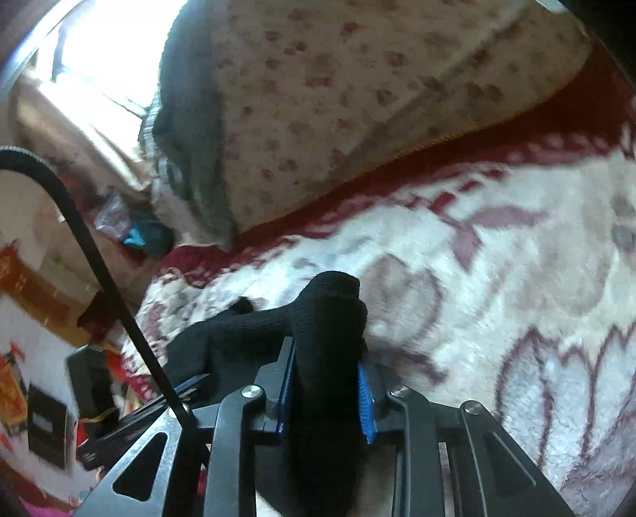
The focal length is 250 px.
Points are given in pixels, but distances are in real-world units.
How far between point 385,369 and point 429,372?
0.032 meters

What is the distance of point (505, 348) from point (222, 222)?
57.3 centimetres

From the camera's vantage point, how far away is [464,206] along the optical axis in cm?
15.5

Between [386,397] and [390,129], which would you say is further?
[390,129]

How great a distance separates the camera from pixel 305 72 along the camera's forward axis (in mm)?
279

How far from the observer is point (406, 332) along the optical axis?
0.426 ft

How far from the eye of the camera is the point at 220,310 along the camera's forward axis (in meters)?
0.377

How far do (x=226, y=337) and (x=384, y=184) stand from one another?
0.234 metres

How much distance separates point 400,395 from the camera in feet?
0.243

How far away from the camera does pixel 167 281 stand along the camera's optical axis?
0.646 m

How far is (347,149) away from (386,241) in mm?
196

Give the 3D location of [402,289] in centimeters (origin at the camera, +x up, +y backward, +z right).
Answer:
(-0.5, -15.0, 5.3)

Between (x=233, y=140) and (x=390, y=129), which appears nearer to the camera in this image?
(x=390, y=129)

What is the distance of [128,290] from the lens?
4.347ft

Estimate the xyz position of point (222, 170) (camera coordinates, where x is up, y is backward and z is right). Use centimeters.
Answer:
(25.5, -48.7, -22.1)

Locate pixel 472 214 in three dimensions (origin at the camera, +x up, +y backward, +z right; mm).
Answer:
(48, -146, 109)

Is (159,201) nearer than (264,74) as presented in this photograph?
No

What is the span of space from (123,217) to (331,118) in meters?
1.072

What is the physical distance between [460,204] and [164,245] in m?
1.277

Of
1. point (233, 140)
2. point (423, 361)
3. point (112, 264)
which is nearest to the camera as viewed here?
point (423, 361)

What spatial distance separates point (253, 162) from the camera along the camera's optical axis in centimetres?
42.5

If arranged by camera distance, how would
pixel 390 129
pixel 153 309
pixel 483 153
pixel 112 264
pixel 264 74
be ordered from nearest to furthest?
pixel 483 153 → pixel 390 129 → pixel 264 74 → pixel 153 309 → pixel 112 264

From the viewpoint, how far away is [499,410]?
0.074 m
